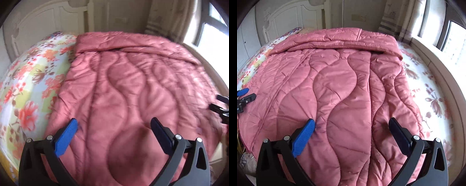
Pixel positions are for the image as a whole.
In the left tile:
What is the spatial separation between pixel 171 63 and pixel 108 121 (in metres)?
0.26

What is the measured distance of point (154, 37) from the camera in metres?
0.30

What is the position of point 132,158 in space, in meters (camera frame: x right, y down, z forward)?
(0.020, 0.070, 0.078)

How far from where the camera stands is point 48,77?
0.18 meters

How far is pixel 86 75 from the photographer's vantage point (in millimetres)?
152

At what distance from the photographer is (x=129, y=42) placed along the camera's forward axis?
0.22 m

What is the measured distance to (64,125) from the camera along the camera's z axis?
9.6 centimetres

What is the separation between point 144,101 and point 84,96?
0.297 feet

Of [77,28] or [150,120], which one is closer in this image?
[150,120]

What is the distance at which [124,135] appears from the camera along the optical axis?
95 mm

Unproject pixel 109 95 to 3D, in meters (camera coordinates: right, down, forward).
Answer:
(-0.006, 0.001, 0.129)

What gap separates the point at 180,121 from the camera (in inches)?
4.23

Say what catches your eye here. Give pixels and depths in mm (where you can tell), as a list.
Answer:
- floral bedsheet (24, 89)
- large pink quilted comforter (129, 89): 138 mm

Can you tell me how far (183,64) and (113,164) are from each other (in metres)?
0.36

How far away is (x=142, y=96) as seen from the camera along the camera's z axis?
13.1 centimetres

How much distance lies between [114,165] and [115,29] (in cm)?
118.8

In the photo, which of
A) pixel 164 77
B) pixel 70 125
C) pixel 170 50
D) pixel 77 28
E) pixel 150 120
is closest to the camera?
pixel 70 125

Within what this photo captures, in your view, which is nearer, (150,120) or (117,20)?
(150,120)
